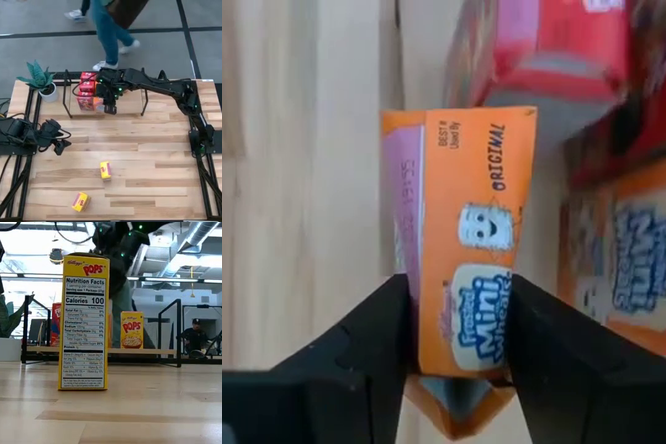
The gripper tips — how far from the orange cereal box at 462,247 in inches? 1.0 inches
